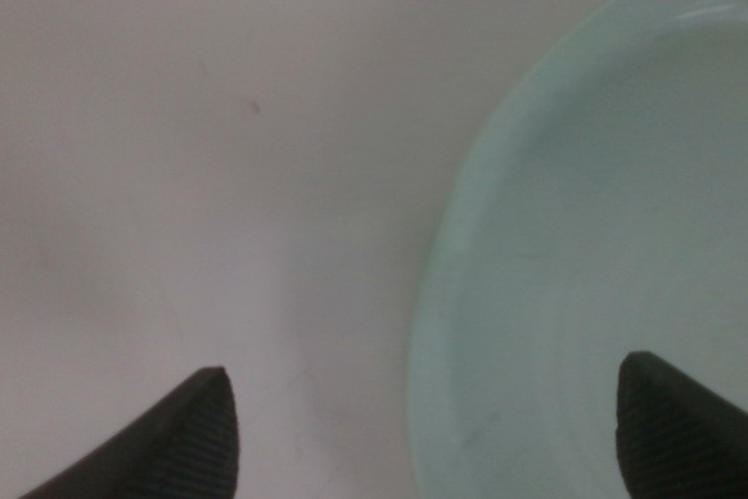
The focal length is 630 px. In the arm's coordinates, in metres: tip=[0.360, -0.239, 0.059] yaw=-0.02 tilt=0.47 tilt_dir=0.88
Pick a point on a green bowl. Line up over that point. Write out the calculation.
Green bowl: at (632, 208)
Going straight down, the gripper lands at: (384, 378)
Gap right in the image ≈ 0.068 m
Gap up in the image ≈ 0.039 m
Image right, in the arm's axes = (cos(yaw), sin(yaw)) = (cos(-0.02), sin(-0.02)) = (1.000, -0.020)
Image up, in the arm's axes = (-sin(yaw), cos(yaw)) = (0.020, 1.000)
Move = gap right * image right + gap up * image up = 0.068 * (1.000, -0.020) + 0.039 * (0.020, 1.000) = (0.069, 0.038) m
New position = tip + move = (0.360, -0.239) + (0.069, 0.038) = (0.429, -0.201) m
Length of the move = sqrt(0.069^2 + 0.038^2) = 0.079 m
Already lined up (within 0.02 m)? 0.079 >= 0.02, so no
